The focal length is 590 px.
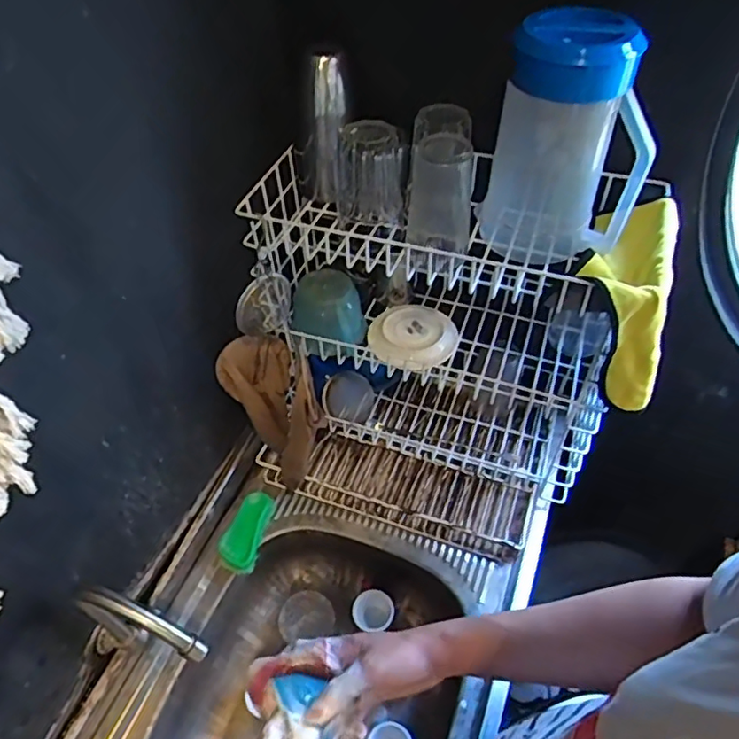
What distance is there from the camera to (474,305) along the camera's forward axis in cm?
92.7

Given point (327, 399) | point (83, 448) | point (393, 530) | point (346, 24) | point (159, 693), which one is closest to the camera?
point (83, 448)

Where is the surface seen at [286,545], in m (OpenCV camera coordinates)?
(-0.135, 0.286, 0.957)

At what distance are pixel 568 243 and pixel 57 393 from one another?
587 millimetres

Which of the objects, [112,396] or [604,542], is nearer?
[112,396]

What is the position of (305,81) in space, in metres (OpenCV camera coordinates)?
(-0.079, -0.356, 0.725)

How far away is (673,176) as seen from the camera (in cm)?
78.5

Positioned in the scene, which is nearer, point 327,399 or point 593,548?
point 327,399

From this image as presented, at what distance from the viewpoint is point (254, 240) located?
74.4 cm

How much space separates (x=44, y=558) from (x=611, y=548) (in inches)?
40.50

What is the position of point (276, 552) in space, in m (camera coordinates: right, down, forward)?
(-0.153, 0.300, 0.963)

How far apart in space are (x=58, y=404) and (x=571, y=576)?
41.18 inches

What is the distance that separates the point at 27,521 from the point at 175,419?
0.747 feet

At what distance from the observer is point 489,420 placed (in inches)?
39.86

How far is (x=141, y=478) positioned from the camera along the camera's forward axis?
72.4 cm

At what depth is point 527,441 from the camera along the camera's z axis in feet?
3.293

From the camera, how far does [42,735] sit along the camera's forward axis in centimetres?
67.6

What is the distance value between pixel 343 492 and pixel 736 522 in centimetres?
85.0

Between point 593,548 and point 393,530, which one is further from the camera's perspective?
point 593,548

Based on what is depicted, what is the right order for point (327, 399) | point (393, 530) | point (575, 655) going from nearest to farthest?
1. point (575, 655)
2. point (393, 530)
3. point (327, 399)

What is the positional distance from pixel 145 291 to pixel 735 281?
33.19 inches

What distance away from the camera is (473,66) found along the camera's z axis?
611 mm

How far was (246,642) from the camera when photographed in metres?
0.928
